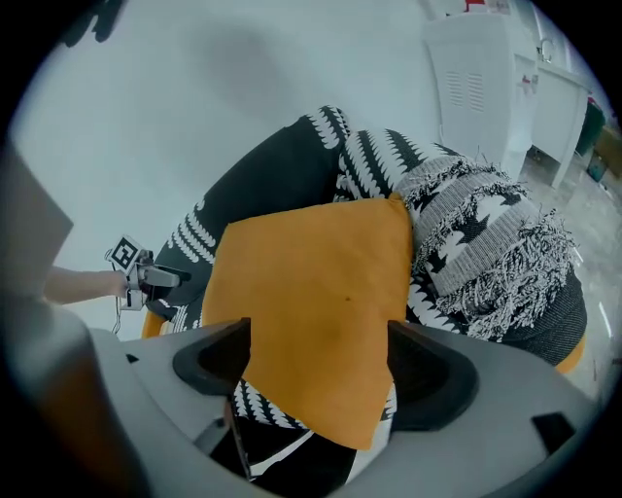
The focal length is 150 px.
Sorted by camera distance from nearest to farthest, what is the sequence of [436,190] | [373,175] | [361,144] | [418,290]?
1. [436,190]
2. [418,290]
3. [373,175]
4. [361,144]

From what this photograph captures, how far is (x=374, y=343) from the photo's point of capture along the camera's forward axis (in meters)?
0.138

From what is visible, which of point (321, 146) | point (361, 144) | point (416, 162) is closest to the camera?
point (416, 162)

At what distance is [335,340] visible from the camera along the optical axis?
15.4 cm

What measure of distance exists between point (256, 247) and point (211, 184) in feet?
1.185

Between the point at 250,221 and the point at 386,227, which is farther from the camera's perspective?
the point at 250,221

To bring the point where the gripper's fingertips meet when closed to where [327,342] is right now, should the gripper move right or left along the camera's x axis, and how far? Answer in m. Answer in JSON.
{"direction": "right", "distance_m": 0.024}

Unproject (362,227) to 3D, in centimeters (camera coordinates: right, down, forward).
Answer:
(7.2, -3.1, 20.2)

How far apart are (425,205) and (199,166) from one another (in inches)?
24.19

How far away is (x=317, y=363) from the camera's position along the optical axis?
0.150 meters

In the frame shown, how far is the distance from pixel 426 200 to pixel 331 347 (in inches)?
8.70

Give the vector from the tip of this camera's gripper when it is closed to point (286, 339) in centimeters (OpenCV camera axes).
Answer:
(-2.9, 6.9, 7.0)

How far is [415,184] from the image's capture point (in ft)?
0.570

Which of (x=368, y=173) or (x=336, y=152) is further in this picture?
(x=336, y=152)

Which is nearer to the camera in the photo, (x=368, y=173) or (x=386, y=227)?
(x=386, y=227)

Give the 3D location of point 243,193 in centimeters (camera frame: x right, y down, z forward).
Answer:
(-22.1, -17.8, 42.5)

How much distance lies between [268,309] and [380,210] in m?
0.225

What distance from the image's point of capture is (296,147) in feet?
1.207

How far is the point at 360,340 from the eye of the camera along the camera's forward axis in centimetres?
14.5

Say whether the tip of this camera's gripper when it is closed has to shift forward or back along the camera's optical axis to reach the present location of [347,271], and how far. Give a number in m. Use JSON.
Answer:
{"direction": "forward", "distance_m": 0.076}

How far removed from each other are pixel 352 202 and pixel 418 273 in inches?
6.82

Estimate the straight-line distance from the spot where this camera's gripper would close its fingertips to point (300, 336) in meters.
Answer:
0.088

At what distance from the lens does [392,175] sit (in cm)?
21.6

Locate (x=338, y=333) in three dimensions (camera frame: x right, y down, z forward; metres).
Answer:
(0.030, 0.098, 0.156)

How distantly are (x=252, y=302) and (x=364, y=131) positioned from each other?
1.554 feet

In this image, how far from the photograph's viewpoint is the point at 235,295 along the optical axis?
26.2 cm

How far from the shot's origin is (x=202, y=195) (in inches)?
17.78
